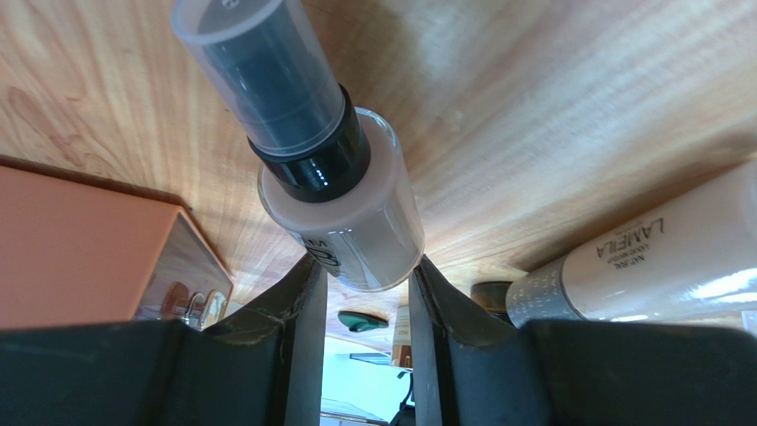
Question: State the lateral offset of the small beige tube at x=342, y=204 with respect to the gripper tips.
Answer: Left 0.6 centimetres

